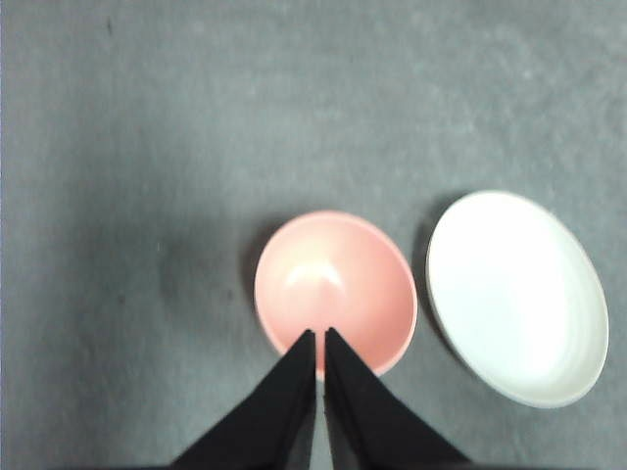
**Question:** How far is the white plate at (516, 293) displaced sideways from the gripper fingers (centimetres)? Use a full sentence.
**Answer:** The arm's lateral step to align the jaws with the white plate at (516, 293) is 18.8 centimetres right.

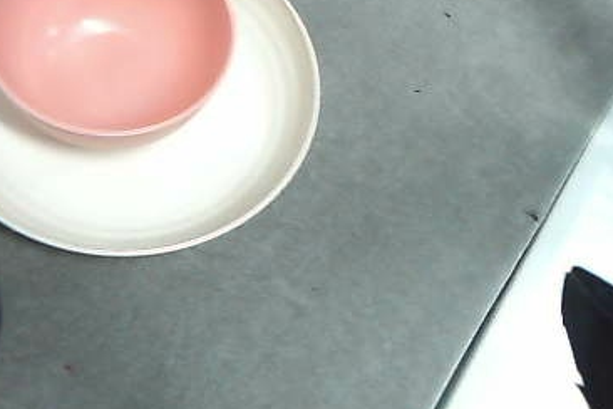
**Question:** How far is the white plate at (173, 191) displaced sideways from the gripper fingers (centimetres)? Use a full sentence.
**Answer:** The arm's lateral step to align the jaws with the white plate at (173, 191) is 6.0 centimetres left.

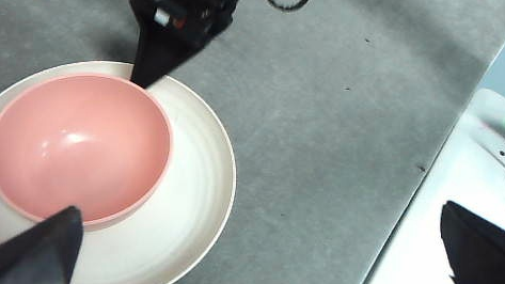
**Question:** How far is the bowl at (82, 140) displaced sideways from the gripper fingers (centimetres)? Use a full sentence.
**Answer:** The arm's lateral step to align the jaws with the bowl at (82, 140) is 14.5 centimetres left.

